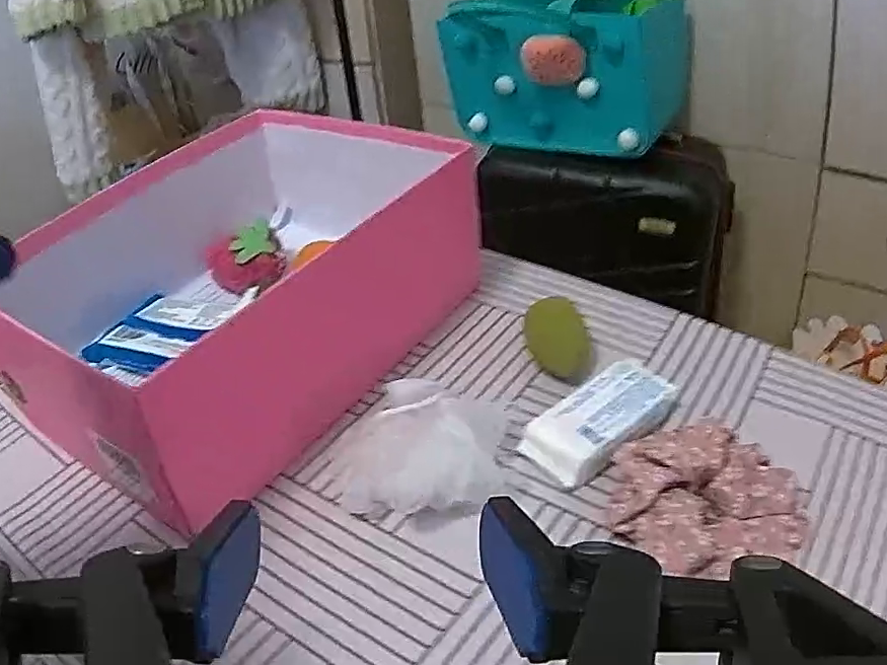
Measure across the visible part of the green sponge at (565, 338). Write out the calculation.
Physical span ≈ 4.0 cm
Edge pixels: (527, 351), (589, 331)
Apparent span = √((589 - 527)² + (351 - 331)²) = 65 px
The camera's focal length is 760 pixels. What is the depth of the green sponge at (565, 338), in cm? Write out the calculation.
Depth = focal length × physical span / apparent span = 760 × 4.0 / 65 = 46.8 cm
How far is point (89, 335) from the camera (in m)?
0.52
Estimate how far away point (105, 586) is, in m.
0.09
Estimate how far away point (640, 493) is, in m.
0.34
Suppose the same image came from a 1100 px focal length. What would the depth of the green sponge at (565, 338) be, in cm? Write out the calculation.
Depth = focal length × physical span / apparent span = 1100 × 4.0 / 65 = 67.7 cm
